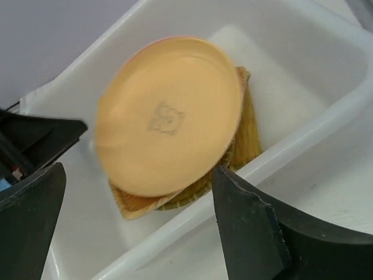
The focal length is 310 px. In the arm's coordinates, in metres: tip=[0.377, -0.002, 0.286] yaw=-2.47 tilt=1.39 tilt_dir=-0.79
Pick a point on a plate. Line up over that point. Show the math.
Plate: pixel (166, 121)
Where the gripper would land: (262, 241)
Error right in the image ~ -0.071 m
Error up in the image ~ 0.133 m
Image right, in the arm's axes = (cos(yaw), sin(yaw)) = (cos(-2.47), sin(-2.47)) = (-0.783, -0.622)
Image up, in the arm's axes = (-sin(yaw), cos(yaw)) = (0.622, -0.783)
Move = error right * image right + error up * image up = -0.071 * (-0.783, -0.622) + 0.133 * (0.622, -0.783) = (0.138, -0.060) m
Target = tip + move = (0.377, -0.002) + (0.138, -0.060) = (0.515, -0.062) m
Distance to move = sqrt(0.138**2 + (-0.060)**2) = 0.150 m
Lined up before the move (within 0.02 m)? 0.150 >= 0.02, so no
